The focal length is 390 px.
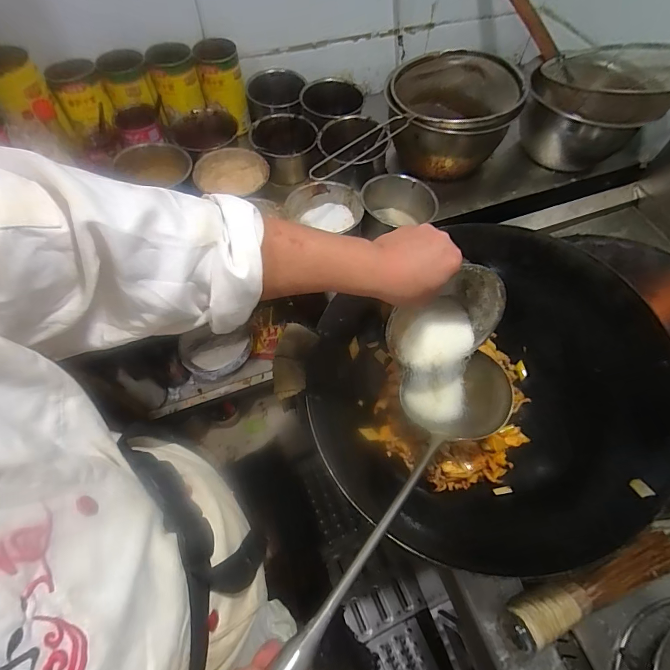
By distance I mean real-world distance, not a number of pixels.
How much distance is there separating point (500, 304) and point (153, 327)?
0.401m

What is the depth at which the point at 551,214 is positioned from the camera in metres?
0.889

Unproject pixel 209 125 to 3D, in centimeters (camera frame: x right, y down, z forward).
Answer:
(-29.6, -49.4, 91.2)

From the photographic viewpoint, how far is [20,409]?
0.244 metres

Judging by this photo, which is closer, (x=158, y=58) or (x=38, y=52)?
(x=158, y=58)

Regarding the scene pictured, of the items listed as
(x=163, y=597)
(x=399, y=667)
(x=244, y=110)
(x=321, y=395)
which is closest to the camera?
(x=163, y=597)

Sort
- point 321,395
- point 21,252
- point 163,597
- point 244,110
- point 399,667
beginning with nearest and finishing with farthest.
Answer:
point 21,252 < point 163,597 < point 321,395 < point 244,110 < point 399,667

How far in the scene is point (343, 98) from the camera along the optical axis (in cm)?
96.7

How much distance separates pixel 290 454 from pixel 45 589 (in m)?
1.212

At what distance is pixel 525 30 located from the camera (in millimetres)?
1146

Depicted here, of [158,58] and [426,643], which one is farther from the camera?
[426,643]

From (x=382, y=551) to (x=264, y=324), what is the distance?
2.684 feet

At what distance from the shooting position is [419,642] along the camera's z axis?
112.8 centimetres

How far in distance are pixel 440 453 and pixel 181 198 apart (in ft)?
1.504

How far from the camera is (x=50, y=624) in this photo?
18.8cm

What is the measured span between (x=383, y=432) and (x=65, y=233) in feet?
1.504

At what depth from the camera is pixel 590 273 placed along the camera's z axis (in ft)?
1.831

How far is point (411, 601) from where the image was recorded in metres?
1.167

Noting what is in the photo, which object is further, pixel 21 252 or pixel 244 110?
pixel 244 110

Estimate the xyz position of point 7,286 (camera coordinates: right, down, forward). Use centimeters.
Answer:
(-18.9, -2.8, 22.3)

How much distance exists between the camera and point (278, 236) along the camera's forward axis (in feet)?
1.084

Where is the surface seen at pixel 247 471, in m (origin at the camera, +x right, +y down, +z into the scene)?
(-0.309, 0.479, 1.361)

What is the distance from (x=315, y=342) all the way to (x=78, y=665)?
1.314 feet
